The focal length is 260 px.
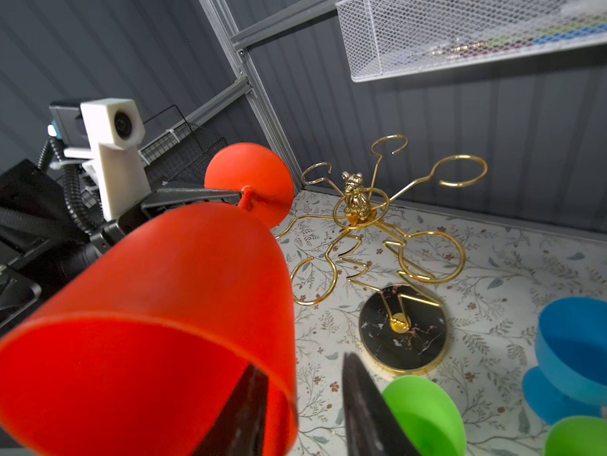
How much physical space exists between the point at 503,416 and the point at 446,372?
78 millimetres

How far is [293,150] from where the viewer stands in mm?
895

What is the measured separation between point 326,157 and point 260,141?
0.748ft

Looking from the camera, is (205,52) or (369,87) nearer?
(369,87)

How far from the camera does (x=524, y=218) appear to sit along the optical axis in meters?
0.540

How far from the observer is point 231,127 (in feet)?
2.508

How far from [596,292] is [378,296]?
0.334m

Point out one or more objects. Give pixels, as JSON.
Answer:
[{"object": "bowl", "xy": [172, 295]}]

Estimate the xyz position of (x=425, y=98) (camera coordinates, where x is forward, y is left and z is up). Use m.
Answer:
(0.500, -0.242, 0.242)

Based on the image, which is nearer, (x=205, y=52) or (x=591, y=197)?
(x=591, y=197)

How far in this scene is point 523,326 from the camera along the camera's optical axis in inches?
16.05

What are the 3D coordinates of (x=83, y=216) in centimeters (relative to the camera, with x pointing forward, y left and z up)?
(21.4, 18.4, 0.9)

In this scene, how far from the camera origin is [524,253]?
480 mm

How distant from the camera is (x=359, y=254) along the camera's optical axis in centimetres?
63.6

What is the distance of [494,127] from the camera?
1.509ft

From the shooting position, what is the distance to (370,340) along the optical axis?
18.48 inches

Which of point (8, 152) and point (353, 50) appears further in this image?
point (8, 152)

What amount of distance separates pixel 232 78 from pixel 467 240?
0.732m
